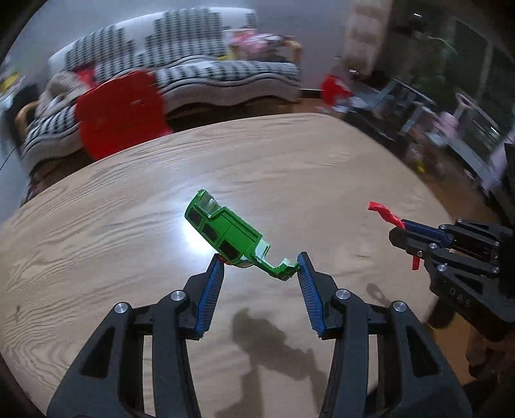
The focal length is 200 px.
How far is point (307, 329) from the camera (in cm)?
17.1
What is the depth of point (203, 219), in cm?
11.9
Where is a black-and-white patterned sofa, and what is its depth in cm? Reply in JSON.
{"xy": [200, 64], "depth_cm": 82.6}
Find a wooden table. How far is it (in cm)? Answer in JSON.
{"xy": [135, 199], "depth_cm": 26.0}
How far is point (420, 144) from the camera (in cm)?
114.0
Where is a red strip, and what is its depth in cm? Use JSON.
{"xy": [386, 215], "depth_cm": 16.1}
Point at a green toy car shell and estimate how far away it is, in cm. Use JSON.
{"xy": [228, 234], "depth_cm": 11.1}
